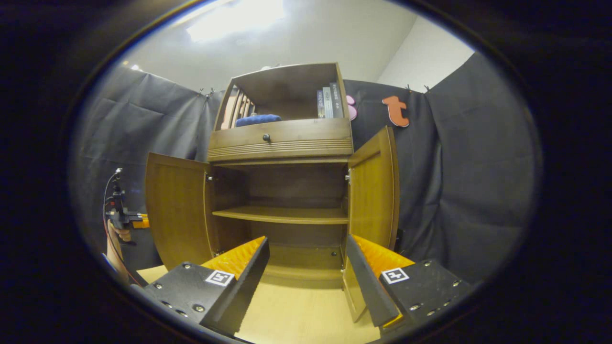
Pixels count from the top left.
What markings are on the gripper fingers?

Each has a square black-and-white marker.

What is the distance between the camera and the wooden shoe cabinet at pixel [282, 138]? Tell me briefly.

Roughly 47.9 cm from the viewpoint.

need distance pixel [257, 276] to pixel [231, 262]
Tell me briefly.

Estimated: 2.7 cm.

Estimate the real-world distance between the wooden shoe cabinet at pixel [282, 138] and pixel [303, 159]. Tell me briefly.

About 10.6 cm.

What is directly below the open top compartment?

A drawer

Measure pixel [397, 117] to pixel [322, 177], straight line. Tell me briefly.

roughly 69.2 cm

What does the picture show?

A fisheye view of a wooden cabinet with its doors open, with two gripper fingers in front and dark curtains behind.

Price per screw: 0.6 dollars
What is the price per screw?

0.6 dollars

